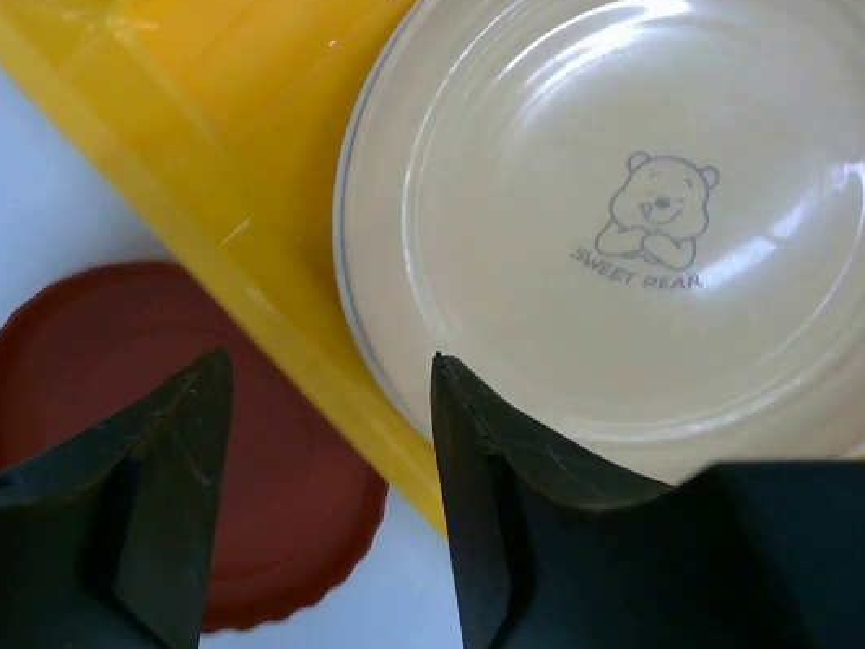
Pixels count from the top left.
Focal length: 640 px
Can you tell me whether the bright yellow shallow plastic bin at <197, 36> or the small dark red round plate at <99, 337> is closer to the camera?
bright yellow shallow plastic bin
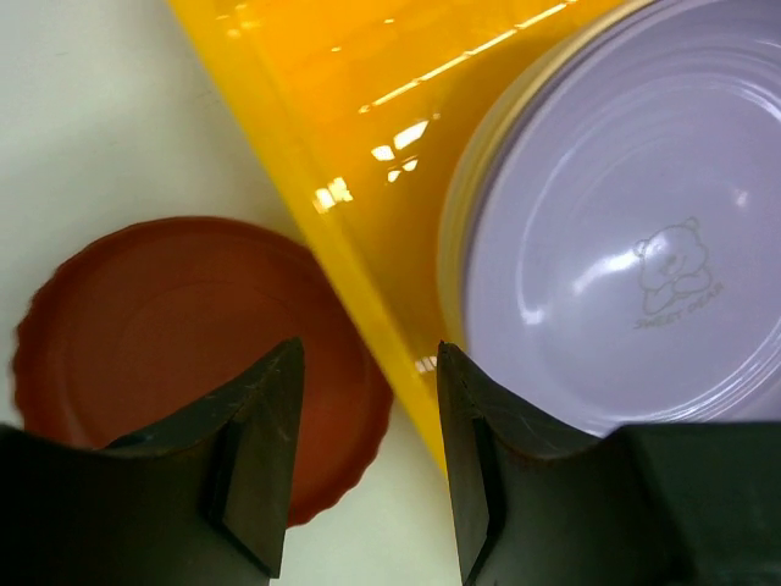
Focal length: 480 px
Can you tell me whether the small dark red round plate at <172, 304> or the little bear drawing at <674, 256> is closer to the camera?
little bear drawing
